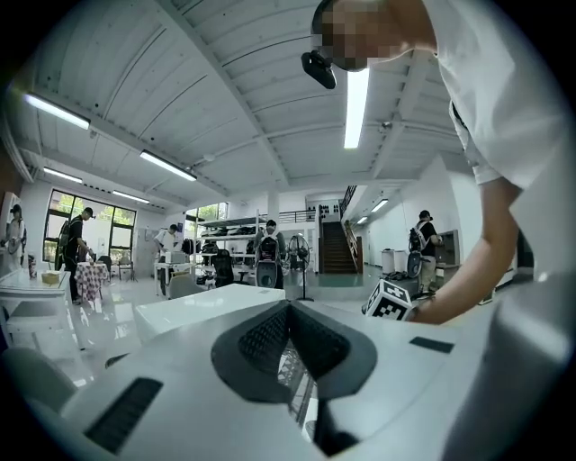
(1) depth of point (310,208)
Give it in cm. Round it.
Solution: ~493 cm
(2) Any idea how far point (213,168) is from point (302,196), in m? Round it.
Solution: ~3.30 m
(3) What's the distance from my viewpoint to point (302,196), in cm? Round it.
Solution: ~510 cm
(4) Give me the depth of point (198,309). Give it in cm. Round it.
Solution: ~29 cm
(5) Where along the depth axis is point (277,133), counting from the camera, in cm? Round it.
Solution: ~172 cm
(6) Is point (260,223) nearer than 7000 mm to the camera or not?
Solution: yes
